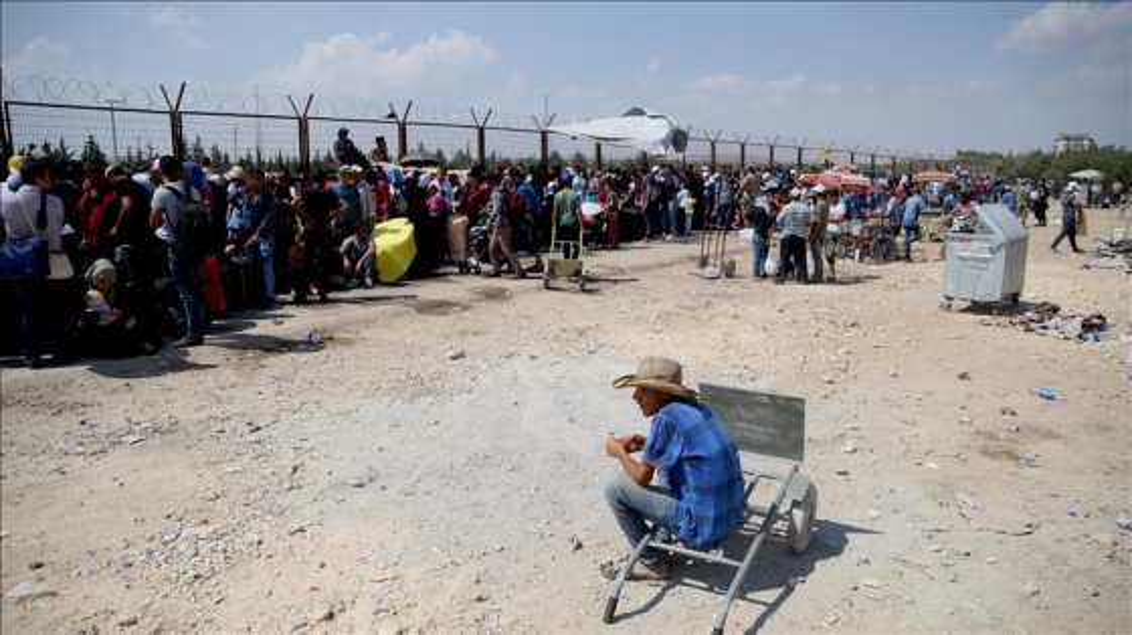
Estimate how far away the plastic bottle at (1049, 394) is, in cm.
748.2
